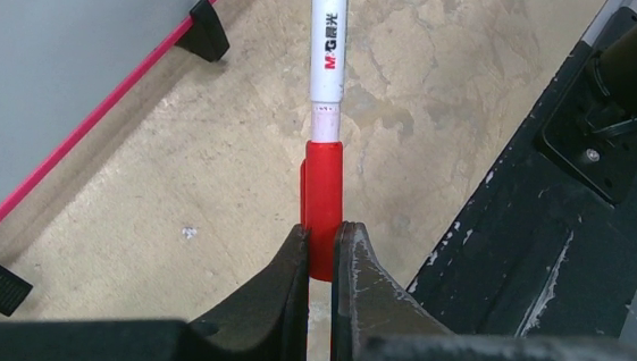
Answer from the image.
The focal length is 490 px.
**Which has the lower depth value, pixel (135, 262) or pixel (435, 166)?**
Should be pixel (135, 262).

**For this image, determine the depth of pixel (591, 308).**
Around 26.7 cm.

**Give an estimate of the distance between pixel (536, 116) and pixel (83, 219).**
approx 27.9 cm

